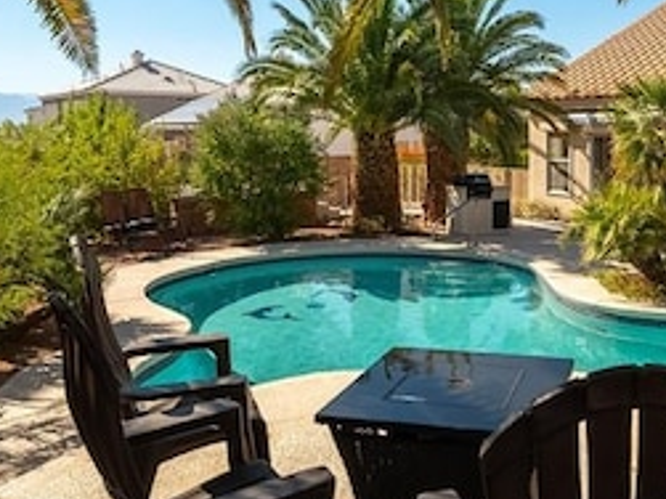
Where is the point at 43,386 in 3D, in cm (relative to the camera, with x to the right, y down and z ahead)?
(-248, 114, 778)

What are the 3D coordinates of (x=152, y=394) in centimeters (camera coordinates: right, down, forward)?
(-91, 73, 456)

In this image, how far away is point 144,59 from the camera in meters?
47.0

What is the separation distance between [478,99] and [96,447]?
15398 mm

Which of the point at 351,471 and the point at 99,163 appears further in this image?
the point at 99,163

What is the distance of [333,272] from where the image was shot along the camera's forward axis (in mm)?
15502

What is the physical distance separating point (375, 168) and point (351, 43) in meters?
12.3

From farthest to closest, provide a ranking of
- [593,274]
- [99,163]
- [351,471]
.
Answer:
[99,163] > [593,274] > [351,471]

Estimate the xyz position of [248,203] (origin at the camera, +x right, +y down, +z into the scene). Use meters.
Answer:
(-1.74, -1.10, 17.62)

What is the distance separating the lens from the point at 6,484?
18.3 feet

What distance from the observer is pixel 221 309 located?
1323cm

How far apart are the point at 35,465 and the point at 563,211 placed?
1683cm

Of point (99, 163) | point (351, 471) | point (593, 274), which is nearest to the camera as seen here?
point (351, 471)

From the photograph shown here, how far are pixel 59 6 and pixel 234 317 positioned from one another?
6.91 meters

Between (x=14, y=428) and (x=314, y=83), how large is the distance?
12728 mm

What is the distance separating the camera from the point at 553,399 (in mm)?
2236

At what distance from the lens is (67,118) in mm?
18035

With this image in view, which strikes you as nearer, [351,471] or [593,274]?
[351,471]

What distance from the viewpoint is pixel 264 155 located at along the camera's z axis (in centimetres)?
1750

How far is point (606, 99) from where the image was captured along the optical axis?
18.5m

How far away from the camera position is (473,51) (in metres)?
17.5

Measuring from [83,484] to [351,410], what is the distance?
2.36 meters
